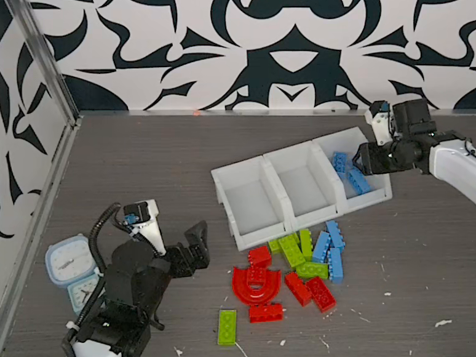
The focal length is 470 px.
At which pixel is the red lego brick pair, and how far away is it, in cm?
(314, 290), 91.2 cm
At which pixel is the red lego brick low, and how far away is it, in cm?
(272, 311), 88.8 cm
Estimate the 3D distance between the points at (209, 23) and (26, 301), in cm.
70.9
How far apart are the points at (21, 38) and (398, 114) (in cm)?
85.3
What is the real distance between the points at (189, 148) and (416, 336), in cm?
69.5
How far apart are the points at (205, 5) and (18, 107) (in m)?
0.481
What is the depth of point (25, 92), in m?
1.068
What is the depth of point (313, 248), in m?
0.961
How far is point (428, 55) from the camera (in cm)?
116.8
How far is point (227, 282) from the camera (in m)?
0.941
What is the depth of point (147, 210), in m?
0.743
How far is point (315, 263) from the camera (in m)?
0.952
